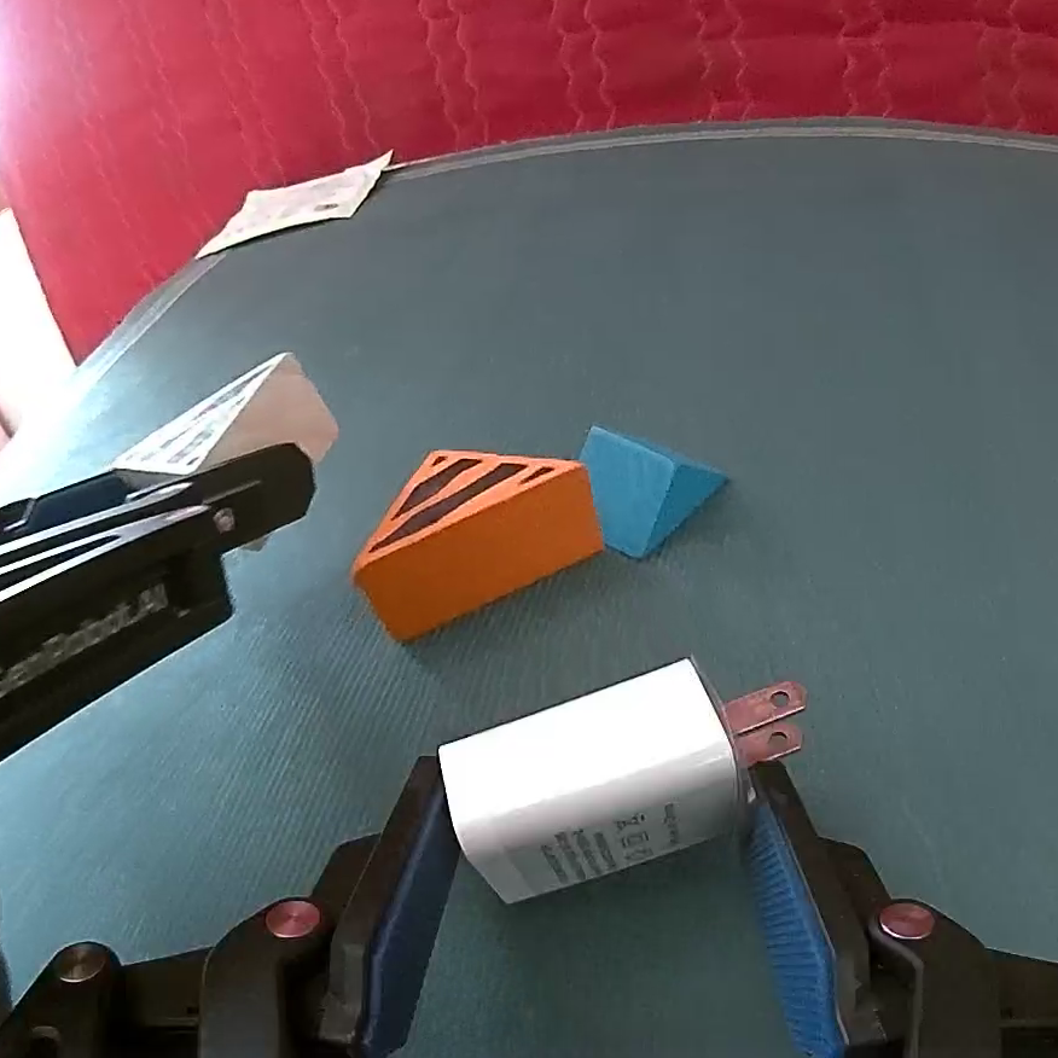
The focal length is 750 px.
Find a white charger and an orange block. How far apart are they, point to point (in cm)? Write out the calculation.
White charger: pixel (609, 779), depth ~ 10.6 cm
Orange block: pixel (475, 523), depth ~ 17.0 cm
Difference across the image ~ 5.2 cm
Depth difference = 17.0 - 10.6 = 6.4 cm
Distance = sqrt(difference across the image**2 + depth difference**2) = sqrt(5.2**2 + 6.4**2) = 8.2 cm
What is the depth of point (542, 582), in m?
0.191
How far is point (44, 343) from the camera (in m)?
1.255
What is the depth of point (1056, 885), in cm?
11.5
